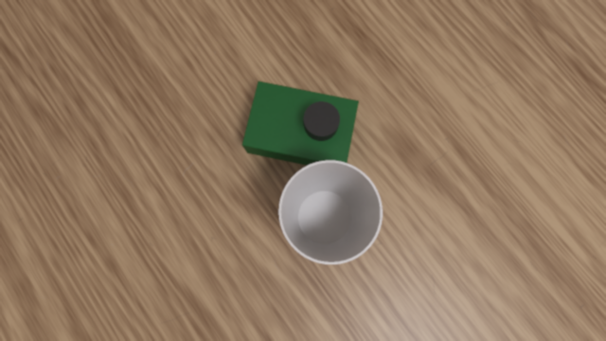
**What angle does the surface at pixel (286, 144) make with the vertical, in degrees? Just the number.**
90

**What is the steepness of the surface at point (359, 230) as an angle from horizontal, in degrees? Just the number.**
79

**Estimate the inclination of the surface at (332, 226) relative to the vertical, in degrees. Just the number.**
90

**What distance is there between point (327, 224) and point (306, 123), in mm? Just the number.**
82

